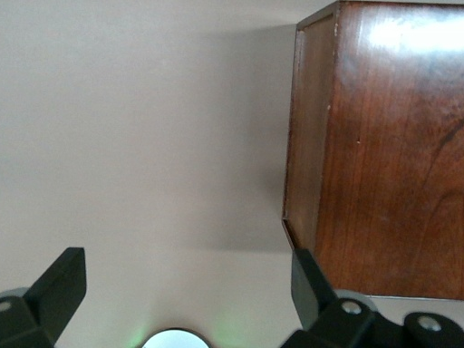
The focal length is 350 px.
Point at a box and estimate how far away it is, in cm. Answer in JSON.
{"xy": [407, 149], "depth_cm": 39.1}
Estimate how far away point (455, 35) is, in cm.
36.8
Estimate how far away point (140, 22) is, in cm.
58.0
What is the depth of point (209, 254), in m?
0.65
